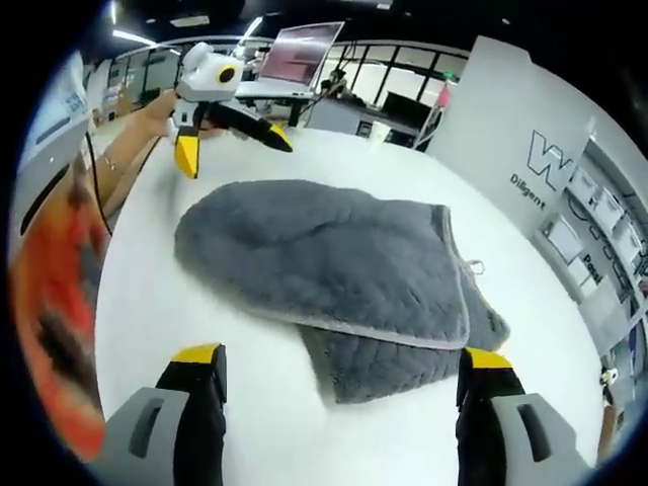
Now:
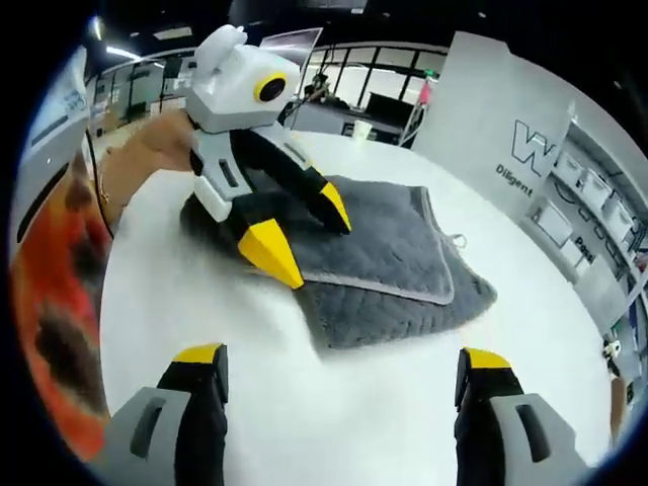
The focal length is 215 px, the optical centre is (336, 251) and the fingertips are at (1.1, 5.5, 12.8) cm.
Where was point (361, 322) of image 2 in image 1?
[373, 379]
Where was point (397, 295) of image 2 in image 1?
[412, 345]
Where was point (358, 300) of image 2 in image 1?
[372, 352]
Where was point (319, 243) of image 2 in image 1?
[331, 281]
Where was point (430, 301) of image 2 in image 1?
[446, 348]
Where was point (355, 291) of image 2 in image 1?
[369, 342]
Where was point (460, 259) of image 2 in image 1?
[476, 290]
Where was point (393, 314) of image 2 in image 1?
[407, 367]
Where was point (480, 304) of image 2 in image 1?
[493, 343]
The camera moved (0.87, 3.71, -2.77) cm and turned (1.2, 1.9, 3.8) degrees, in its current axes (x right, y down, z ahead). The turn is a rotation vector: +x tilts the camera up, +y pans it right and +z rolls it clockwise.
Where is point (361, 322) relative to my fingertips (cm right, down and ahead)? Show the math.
Match in image 1: (373, 379)
Lens distortion: too large to triangulate
Estimated depth ≈ 15.9 cm
Right of the camera ≈ 2.0 cm
Down from the camera ≈ 5.5 cm
From the fingertips = (right, down, depth) - fingertips = (2.0, 5.5, 15.9) - (1.1, 5.5, 12.8) = (0.9, 0.0, 3.1) cm
Would closing now pinch that exact spot? no
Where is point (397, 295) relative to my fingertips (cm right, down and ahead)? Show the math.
Match in image 1: (412, 345)
Lens distortion: too large to triangulate
Estimated depth ≈ 18.4 cm
Right of the camera ≈ 5.5 cm
Down from the camera ≈ 3.9 cm
From the fingertips = (right, down, depth) - fingertips = (5.5, 3.9, 18.4) - (1.1, 5.5, 12.8) = (4.4, -1.6, 5.6) cm
Would closing now pinch that exact spot? no
